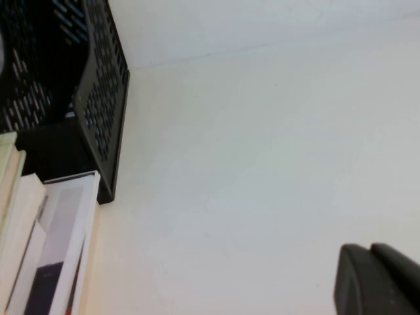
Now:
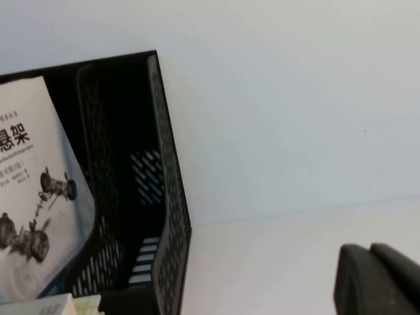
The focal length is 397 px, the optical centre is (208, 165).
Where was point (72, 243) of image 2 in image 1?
out of view
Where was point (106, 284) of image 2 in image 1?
[32, 128]
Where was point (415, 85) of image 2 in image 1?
out of view
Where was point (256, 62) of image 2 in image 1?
out of view
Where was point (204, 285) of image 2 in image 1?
[144, 126]
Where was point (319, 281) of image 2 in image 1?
[264, 114]
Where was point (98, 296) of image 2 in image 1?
[14, 133]
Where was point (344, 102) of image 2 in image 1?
out of view
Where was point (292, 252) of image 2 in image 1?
[237, 89]
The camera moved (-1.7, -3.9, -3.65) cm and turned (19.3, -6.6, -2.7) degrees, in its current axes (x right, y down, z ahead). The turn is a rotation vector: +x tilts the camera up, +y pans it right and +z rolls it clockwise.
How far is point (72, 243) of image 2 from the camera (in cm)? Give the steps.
Match in image 1: out of view, so can't triangulate
Depth ~ 49.2 cm
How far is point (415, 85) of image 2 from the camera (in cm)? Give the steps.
Match in image 1: out of view, so can't triangulate
Depth ~ 55.3 cm
